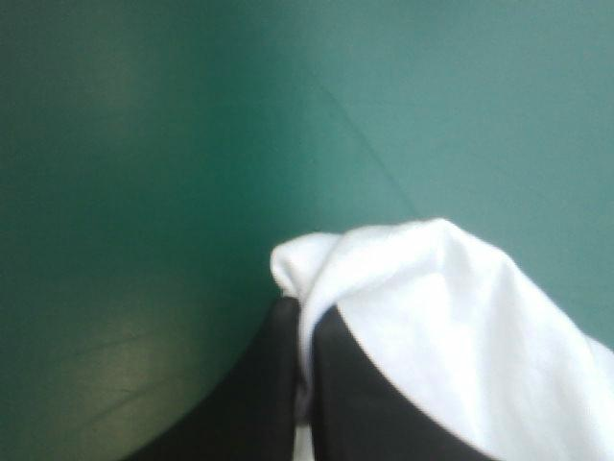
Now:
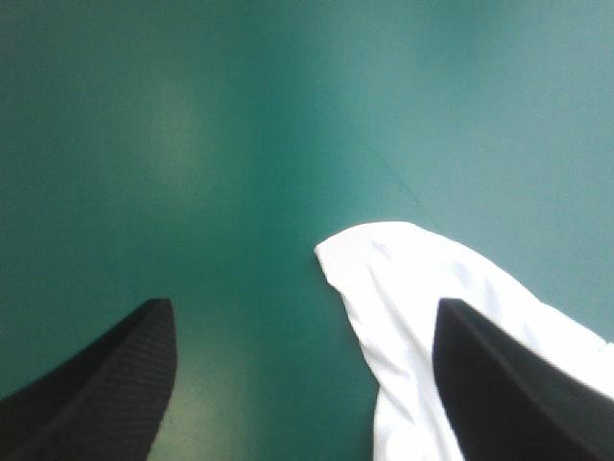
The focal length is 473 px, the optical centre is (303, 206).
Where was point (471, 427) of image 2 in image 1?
on the gripper
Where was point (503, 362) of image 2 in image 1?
on the gripper
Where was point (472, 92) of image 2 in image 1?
out of view
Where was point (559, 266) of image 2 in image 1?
[582, 261]
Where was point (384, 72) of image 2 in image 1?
out of view
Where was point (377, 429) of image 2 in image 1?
out of view
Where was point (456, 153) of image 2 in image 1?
[422, 67]
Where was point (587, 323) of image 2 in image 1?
out of view
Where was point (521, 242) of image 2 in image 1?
[521, 220]
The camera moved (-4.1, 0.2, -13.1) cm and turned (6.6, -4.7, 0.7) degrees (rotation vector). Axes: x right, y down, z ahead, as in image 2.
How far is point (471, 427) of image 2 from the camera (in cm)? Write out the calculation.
In image 1: it moves with the camera, so can't triangulate
Estimated depth ≈ 9.8 cm
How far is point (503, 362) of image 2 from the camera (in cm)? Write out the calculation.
In image 1: it moves with the camera, so can't triangulate
Estimated depth ≈ 8.6 cm
